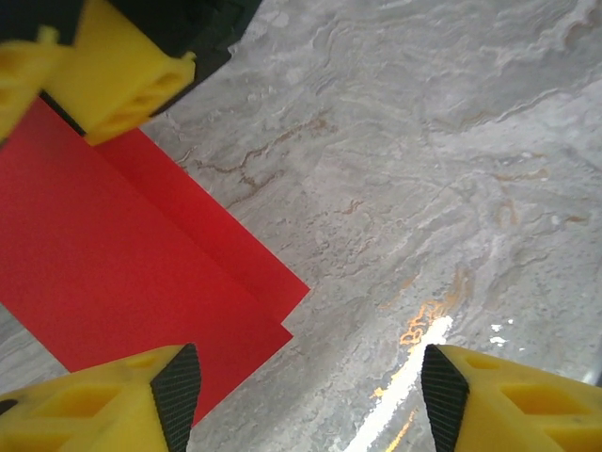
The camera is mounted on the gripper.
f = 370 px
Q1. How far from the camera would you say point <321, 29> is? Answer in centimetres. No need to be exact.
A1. 22 centimetres

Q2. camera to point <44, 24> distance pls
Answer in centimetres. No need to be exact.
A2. 7 centimetres

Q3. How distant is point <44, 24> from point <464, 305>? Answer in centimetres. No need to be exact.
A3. 19 centimetres

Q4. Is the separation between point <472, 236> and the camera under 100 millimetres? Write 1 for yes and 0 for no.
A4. 0

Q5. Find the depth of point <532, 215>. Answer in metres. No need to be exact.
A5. 0.21 metres

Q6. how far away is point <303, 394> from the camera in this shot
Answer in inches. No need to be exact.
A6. 7 inches

